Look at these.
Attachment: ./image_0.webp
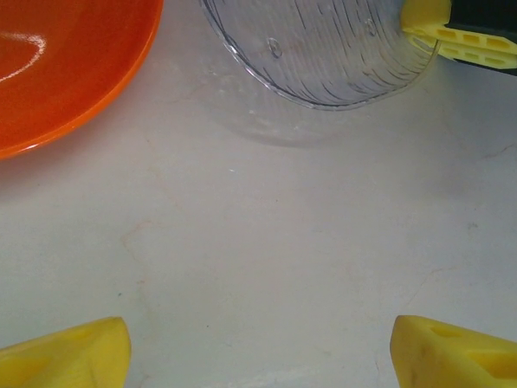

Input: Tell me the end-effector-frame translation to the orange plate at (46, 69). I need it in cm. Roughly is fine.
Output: The move is 7 cm to the left, 6 cm up and 5 cm forward.
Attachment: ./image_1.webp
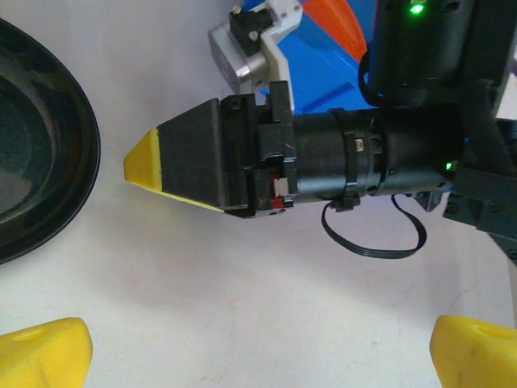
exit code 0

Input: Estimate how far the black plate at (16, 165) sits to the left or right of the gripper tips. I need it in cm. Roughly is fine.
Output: Just about 14 cm to the left.
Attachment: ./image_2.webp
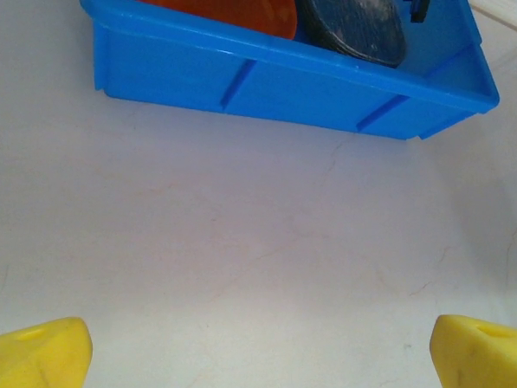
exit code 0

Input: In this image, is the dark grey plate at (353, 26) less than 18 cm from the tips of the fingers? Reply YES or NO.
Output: NO.
